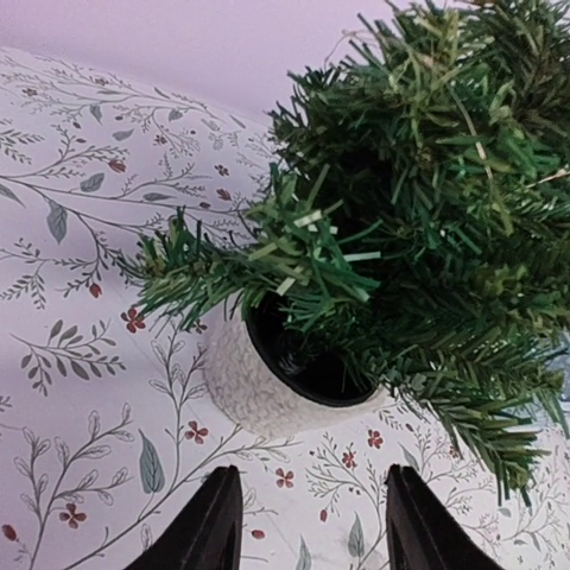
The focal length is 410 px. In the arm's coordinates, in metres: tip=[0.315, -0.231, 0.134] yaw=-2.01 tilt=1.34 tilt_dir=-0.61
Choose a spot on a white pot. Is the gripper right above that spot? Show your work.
White pot: pixel (254, 398)
Where the gripper would land: (161, 539)
Error right in the image ≈ 0.024 m
Error up in the image ≈ 0.078 m
Image right, in the arm's axes = (cos(yaw), sin(yaw)) = (cos(-2.01), sin(-2.01)) = (-0.425, -0.905)
Image up, in the arm's axes = (-sin(yaw), cos(yaw)) = (0.905, -0.425)
Move = error right × image right + error up × image up = 0.024 × (-0.425, -0.905) + 0.078 × (0.905, -0.425) = (0.060, -0.055) m
New position = tip + move = (0.315, -0.231) + (0.060, -0.055) = (0.375, -0.286) m
Distance to move = √(0.060² + (-0.055)²) = 0.081 m
Lined up (within 0.02 m)? 0.081 ≥ 0.02, so no
